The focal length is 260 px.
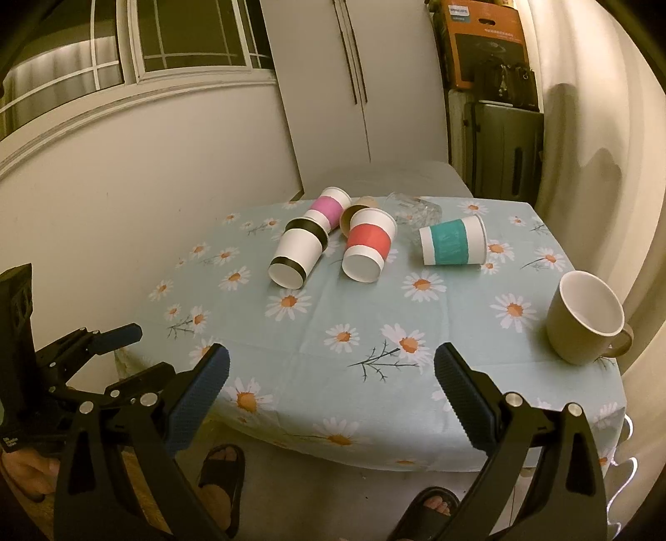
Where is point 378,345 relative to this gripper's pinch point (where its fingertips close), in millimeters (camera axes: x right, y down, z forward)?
(52, 39, 141)

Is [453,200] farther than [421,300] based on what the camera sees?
Yes

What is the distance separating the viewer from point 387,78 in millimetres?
1114

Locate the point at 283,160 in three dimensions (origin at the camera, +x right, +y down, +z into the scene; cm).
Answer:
(-30.3, -74.4, 151.1)

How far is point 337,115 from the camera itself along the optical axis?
4.414 ft

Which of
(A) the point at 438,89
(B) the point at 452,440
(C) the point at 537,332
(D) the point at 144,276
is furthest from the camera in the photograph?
(A) the point at 438,89

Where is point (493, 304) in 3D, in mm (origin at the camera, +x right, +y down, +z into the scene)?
(204, 35, 274)

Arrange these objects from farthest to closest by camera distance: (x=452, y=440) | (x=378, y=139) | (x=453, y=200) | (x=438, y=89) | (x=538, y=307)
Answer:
(x=378, y=139), (x=438, y=89), (x=453, y=200), (x=538, y=307), (x=452, y=440)

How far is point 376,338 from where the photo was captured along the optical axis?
27.8cm

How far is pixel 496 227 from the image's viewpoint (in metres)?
0.398

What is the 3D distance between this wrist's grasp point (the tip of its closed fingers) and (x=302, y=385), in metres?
0.144

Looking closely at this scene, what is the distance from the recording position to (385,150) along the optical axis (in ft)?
4.650

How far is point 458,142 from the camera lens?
1.141 m

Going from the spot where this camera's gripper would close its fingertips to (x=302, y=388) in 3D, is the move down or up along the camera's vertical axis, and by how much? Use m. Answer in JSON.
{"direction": "down", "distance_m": 0.079}

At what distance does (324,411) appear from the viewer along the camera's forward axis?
0.725 ft

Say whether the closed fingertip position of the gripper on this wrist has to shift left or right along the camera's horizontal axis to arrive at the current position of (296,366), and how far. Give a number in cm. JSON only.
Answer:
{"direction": "left", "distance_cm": 3.9}

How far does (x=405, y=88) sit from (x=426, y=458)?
5.258ft

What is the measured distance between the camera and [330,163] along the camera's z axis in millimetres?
1574

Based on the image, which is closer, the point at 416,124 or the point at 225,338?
the point at 225,338

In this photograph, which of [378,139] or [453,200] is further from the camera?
[378,139]

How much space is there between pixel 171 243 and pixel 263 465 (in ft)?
2.556

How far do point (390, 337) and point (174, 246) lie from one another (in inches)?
33.53

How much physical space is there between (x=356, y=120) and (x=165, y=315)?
1.465 meters

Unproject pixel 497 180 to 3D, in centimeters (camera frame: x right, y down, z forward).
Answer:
(73.4, -42.1, 89.4)

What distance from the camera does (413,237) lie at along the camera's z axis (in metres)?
0.420

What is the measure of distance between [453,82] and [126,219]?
4.951 feet

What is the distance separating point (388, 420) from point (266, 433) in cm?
16.2
